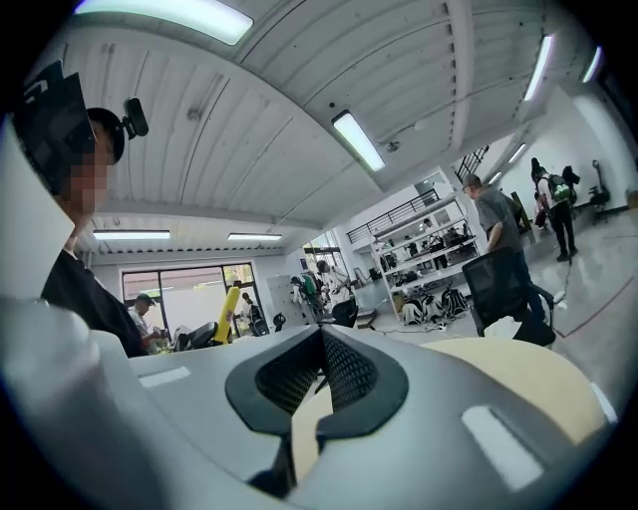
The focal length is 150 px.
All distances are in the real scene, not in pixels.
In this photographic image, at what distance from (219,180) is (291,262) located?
393.5 cm

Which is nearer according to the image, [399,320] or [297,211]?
[399,320]

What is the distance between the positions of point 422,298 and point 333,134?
286.3 centimetres

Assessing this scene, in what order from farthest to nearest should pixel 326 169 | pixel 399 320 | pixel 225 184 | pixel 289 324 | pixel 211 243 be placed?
pixel 289 324, pixel 211 243, pixel 399 320, pixel 326 169, pixel 225 184

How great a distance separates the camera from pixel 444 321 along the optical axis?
1.840 meters

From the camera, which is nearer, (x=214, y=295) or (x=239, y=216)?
(x=239, y=216)

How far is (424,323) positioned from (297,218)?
3403 mm

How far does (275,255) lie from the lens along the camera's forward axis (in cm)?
503.6

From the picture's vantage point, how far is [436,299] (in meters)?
2.079

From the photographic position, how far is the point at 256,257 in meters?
4.503

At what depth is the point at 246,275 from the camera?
432.3cm

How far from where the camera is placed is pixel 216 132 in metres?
1.070

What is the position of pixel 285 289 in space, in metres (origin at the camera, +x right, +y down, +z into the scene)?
(-1.075, 1.133, 4.407)

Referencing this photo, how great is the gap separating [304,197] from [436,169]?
116.00 inches

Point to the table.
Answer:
(523, 374)

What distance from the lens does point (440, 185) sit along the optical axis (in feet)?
19.752

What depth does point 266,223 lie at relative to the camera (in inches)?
115.20

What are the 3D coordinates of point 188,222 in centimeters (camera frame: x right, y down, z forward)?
(-233.9, -52.1, 212.9)
